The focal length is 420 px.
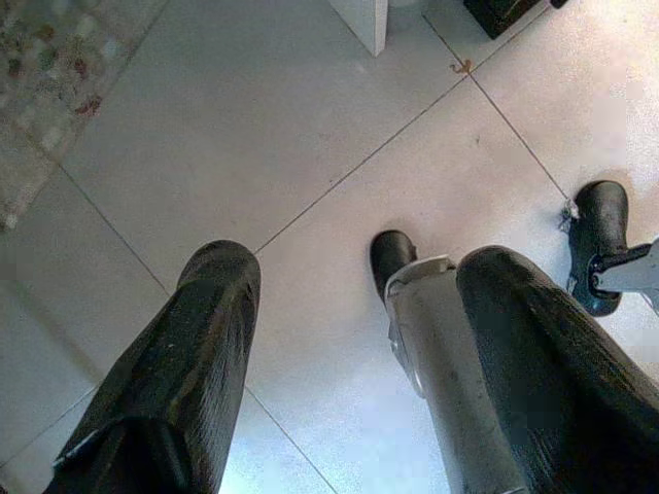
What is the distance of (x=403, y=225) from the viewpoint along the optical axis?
62.3 cm

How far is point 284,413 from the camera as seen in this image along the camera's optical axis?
26.81 inches

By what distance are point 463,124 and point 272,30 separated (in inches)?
12.18

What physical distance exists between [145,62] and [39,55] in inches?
7.11

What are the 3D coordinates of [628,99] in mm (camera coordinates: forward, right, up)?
(568, 405, 201)

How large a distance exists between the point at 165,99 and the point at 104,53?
0.400ft

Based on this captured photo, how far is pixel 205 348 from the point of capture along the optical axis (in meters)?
0.064

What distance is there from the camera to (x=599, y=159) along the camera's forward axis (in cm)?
58.1

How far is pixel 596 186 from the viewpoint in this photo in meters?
0.578

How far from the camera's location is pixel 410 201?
61.7 centimetres

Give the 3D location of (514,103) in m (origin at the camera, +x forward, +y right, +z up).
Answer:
(0.585, 0.255, 0.200)

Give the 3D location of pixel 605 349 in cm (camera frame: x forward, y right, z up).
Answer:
(6.2, 4.1, -1.6)

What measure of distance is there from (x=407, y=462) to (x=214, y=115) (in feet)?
2.042

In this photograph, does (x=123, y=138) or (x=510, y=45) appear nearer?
(x=510, y=45)

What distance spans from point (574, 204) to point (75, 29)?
0.797 meters

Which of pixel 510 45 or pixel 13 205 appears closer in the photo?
pixel 510 45

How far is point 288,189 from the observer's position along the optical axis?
0.634 metres

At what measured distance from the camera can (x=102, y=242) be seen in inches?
27.11

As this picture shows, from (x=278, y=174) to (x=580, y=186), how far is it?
0.435 metres

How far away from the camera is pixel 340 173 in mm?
622
